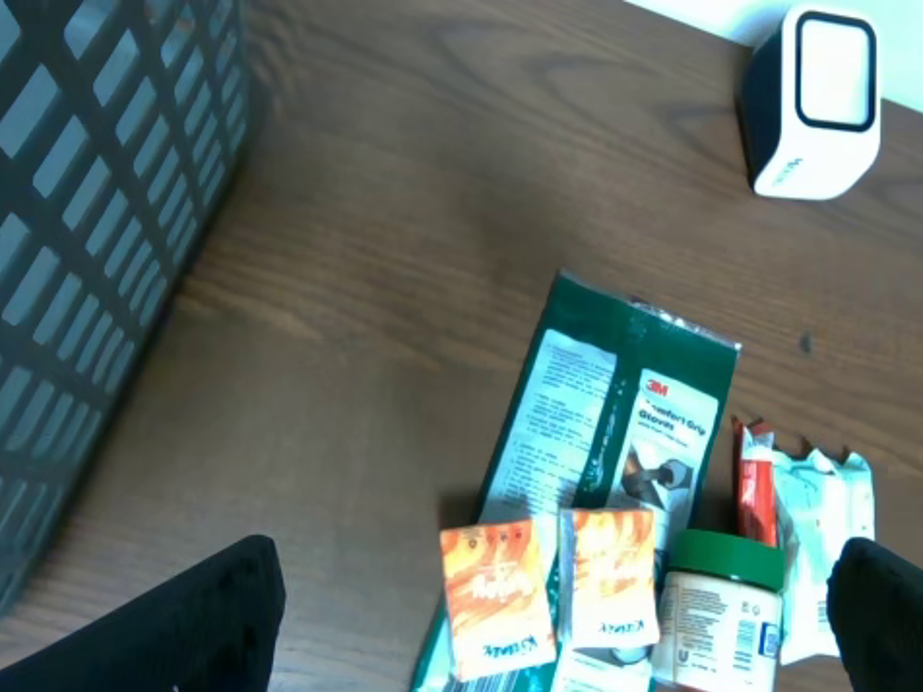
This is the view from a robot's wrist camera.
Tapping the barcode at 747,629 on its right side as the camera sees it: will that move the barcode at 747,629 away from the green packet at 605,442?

no

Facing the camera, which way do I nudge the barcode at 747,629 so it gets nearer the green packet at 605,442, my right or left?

right

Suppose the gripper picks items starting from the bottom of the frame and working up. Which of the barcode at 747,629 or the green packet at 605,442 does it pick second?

the green packet

